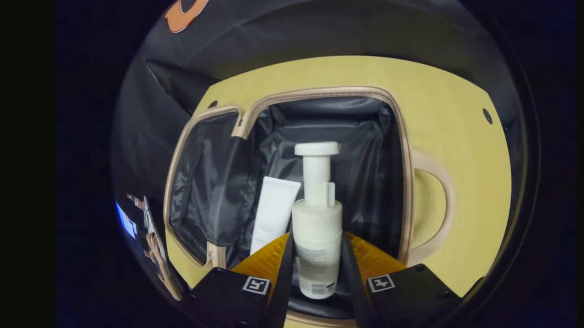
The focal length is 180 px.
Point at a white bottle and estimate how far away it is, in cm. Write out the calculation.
Pixel: (317, 210)
Edges: (292, 220), (341, 220)
Apparent size = 341 - 292 = 49 px
True size ≈ 3.3 cm
Depth = focal length * true size / apparent size = 180 * 3.3 / 49 = 12.1 cm
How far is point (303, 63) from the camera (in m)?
0.426
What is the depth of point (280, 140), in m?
0.313
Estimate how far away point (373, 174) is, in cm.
24.4
